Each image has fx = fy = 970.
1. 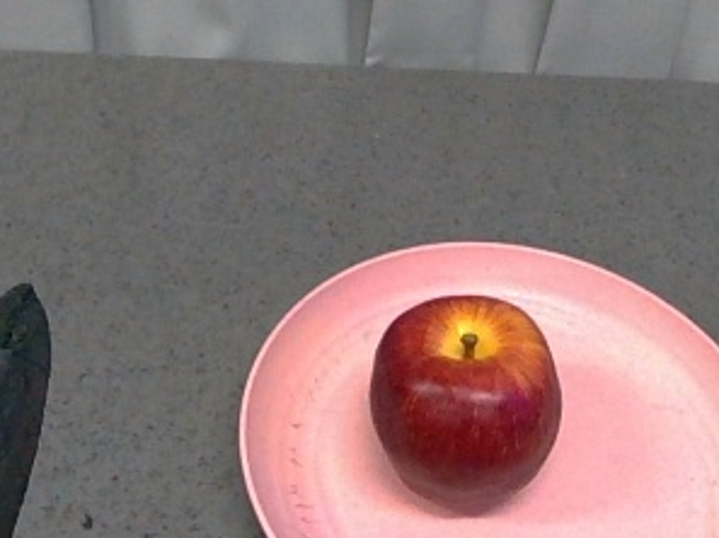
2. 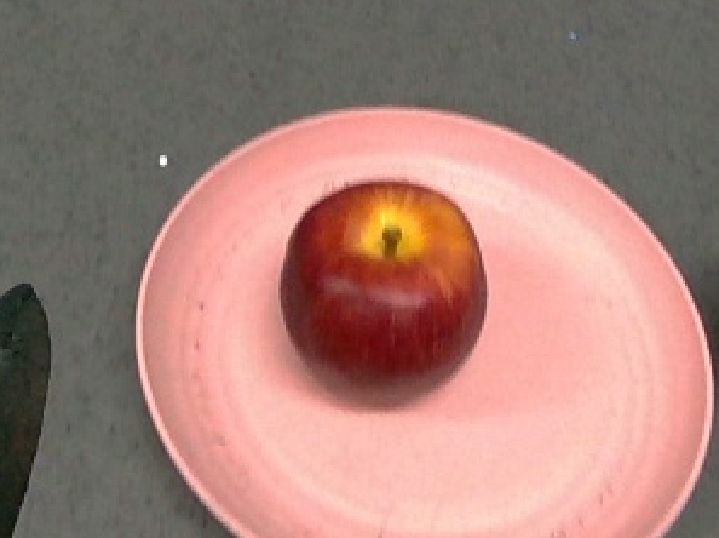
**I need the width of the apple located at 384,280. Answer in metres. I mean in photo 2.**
0.073 m

